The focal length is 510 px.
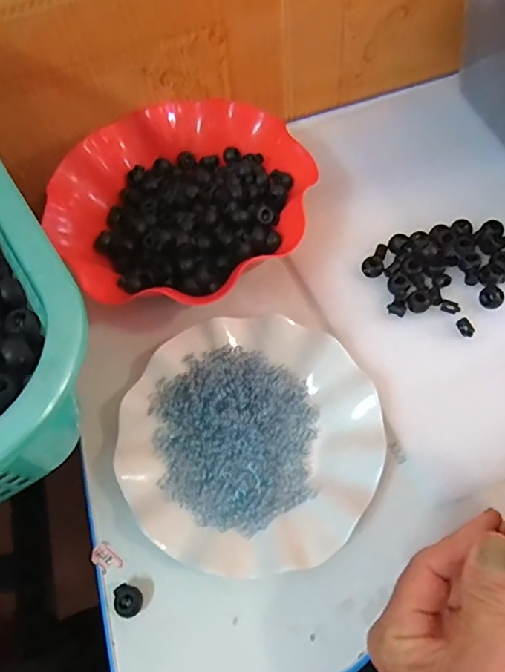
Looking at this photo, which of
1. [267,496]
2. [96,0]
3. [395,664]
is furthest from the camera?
[96,0]

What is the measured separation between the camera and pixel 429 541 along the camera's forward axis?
0.324 meters

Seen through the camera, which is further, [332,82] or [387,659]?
[332,82]

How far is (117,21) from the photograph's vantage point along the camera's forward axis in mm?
421

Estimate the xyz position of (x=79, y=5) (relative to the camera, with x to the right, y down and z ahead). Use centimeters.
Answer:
(-13.8, -26.4, 40.4)

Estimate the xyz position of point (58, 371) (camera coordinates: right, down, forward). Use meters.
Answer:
(-0.074, 0.013, 0.192)

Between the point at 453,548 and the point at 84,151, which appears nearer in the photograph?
the point at 453,548

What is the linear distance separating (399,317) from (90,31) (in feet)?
1.141

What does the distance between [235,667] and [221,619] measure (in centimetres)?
2.7

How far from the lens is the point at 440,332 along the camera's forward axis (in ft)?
1.284

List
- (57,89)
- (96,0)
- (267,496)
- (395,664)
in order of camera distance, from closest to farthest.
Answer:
(395,664) → (267,496) → (96,0) → (57,89)

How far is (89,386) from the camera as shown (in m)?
0.410

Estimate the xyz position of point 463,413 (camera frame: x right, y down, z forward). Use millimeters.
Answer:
(150, 55, 361)

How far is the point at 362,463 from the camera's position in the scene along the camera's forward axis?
33.8 cm

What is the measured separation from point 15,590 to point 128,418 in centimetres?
22.7

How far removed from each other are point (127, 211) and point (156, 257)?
8.5 centimetres

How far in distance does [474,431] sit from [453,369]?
0.156ft

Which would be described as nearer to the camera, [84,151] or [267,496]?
[267,496]

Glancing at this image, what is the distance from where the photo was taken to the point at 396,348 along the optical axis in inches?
15.43

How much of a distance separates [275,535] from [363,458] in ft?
0.253

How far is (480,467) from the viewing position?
0.342m

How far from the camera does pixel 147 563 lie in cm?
34.0

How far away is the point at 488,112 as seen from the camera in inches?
19.31
